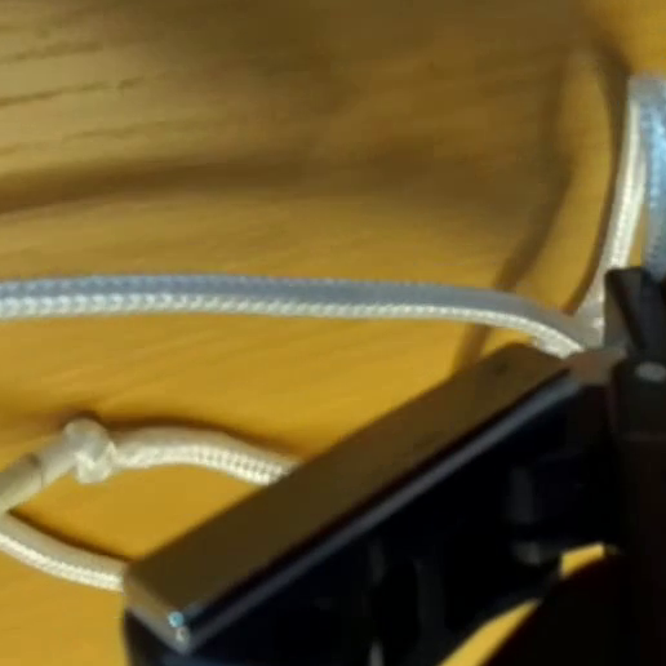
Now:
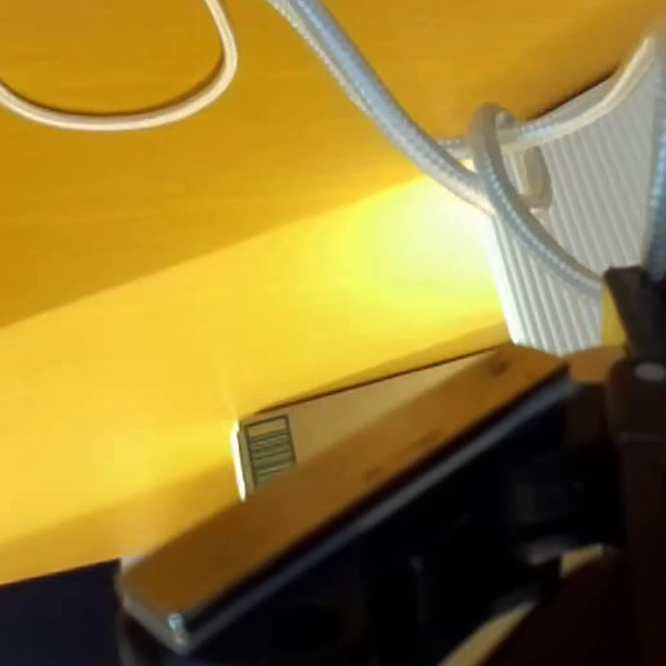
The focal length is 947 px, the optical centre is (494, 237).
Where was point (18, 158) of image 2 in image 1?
out of view
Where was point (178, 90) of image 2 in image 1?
out of view
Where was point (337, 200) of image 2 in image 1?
out of view
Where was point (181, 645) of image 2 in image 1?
on the gripper
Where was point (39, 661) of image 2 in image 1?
out of view
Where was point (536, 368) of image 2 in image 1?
on the gripper
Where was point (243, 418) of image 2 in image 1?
out of view
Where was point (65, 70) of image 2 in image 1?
out of view
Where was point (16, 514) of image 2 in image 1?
out of view
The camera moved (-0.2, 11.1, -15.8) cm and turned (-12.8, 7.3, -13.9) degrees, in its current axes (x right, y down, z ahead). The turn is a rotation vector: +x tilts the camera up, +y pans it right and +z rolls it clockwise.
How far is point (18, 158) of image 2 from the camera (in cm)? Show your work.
Same point in image 1: out of view, so can't triangulate
Estimated depth ~ 43.3 cm
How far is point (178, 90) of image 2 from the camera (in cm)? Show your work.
Same point in image 1: out of view, so can't triangulate
Estimated depth ~ 42.4 cm
